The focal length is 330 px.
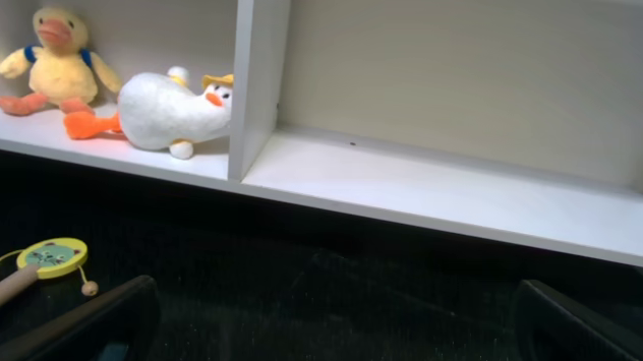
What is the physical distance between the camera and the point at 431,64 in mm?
448

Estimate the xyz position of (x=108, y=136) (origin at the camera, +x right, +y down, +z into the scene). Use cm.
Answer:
(-22.5, -4.6, 34.7)

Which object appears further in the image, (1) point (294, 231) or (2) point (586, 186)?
(2) point (586, 186)

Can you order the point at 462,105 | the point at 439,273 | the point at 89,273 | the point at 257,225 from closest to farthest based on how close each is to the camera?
the point at 89,273, the point at 439,273, the point at 257,225, the point at 462,105

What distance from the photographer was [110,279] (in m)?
0.296

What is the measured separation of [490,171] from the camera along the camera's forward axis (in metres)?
0.464

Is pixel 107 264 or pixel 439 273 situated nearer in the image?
pixel 107 264

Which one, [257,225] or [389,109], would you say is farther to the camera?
[389,109]

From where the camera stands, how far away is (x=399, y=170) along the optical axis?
409 millimetres

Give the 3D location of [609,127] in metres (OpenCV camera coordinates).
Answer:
(0.412, -0.076, 0.478)

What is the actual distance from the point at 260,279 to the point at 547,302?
0.918 feet

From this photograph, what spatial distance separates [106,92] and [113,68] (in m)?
0.033

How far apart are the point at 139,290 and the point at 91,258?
0.955 feet

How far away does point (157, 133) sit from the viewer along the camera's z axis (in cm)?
32.2

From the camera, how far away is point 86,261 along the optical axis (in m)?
0.308

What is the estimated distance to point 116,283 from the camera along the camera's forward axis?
29.2cm

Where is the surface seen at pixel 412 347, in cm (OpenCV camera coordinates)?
(7.9, 14.5, 28.7)

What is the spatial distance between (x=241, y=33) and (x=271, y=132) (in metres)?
0.192

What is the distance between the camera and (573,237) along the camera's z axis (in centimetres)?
33.2

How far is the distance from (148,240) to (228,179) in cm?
12.2

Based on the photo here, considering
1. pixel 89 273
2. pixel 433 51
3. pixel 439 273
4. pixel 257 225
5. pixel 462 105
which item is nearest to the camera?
pixel 89 273

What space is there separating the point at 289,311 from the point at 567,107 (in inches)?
18.33

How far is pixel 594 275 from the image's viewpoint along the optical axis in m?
0.425
